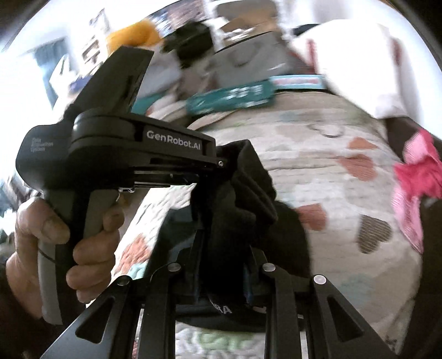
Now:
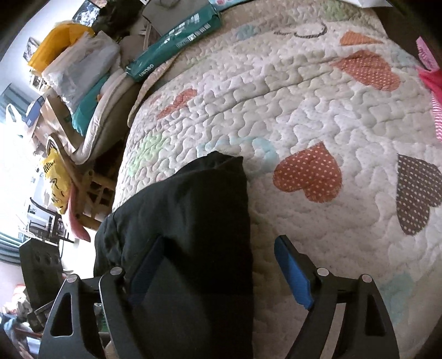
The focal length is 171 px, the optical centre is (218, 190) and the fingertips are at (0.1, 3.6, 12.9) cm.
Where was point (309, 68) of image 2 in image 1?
[323, 160]
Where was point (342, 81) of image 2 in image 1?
[340, 172]
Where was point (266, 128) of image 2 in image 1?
[290, 188]
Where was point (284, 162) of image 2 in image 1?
[296, 209]
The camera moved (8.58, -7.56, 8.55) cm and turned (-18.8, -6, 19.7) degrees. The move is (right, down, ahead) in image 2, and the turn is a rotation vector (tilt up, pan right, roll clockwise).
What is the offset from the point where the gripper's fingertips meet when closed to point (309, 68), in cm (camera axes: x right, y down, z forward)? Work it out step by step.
Same point in image 1: (323, 160)
Lens distortion: significant, but it mostly cancels in the depth
Without the rotation = (323, 160) rotated by (18.8, 6, -19.7) degrees = (339, 43)
Disparity in x = 339 - 309 = 30 px
Pixels from centre = 339 - 218 = 121 px
Depth = (focal length × move right - pixels from centre × move ahead) / disparity = (171 × 8.58 - 121 × 8.55) / 30 = (1467.18 - 1034.55) / 30 = 432.63 / 30 = 14.4 cm
Right of the camera ≈ 11.1 cm
Down from the camera ≈ -14.9 cm
From the fingertips = (right, down, depth) - fingertips = (11.1, -14.9, 14.4) - (0.1, 3.6, 12.9) = (11.0, -18.5, 1.5) cm
Between the fingers? no
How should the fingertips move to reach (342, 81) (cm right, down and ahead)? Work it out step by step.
Same point in image 1: (340, 172)
Lens distortion: too large to triangulate
Depth by eye ≈ 12.7 cm
Right of the camera ≈ 14.4 cm
Down from the camera ≈ -12.8 cm
From the fingertips = (right, down, depth) - fingertips = (14.4, -12.8, 12.7) - (0.1, 3.6, 12.9) = (14.3, -16.4, -0.2) cm
Between the fingers? no
